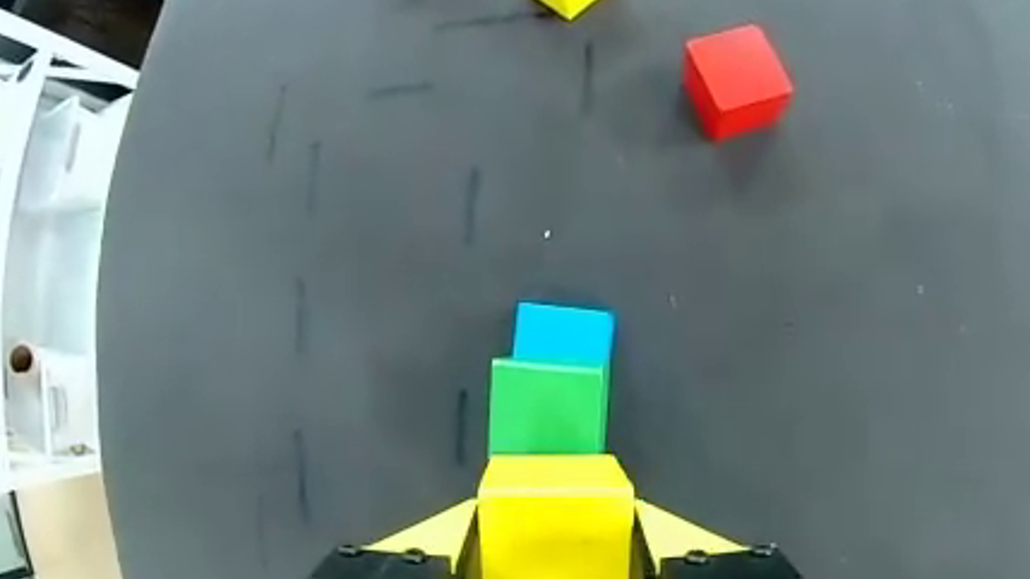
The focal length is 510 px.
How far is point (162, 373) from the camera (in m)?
0.23
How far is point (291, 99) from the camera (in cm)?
22.3
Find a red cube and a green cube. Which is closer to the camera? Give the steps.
Red cube: pixel (735, 75), depth ≈ 15.3 cm
Green cube: pixel (543, 407), depth ≈ 13.3 cm
Comparison: 13.3 < 15.3
Answer: green cube
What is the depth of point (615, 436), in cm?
18.8
